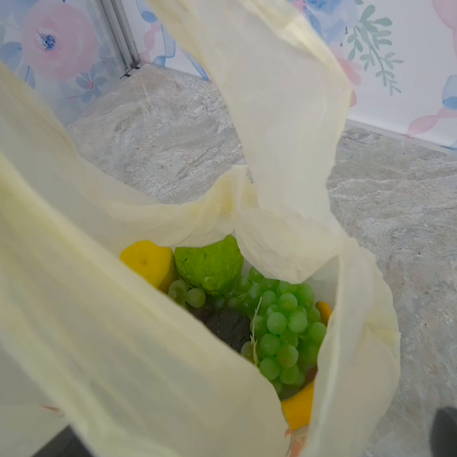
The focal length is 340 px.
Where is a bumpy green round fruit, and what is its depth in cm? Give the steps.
Position in the image: (210, 266)
Edges: (180, 276), (242, 260)
Apparent span = sqrt((242 - 180)^2 + (276 - 260)^2) = 64 px
True span: about 6.5 cm
Depth = focal length * true span / apparent span = 340 * 6.5 / 64 = 34.5 cm
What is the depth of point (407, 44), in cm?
47.1
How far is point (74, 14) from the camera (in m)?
0.615
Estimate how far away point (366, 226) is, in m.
0.453
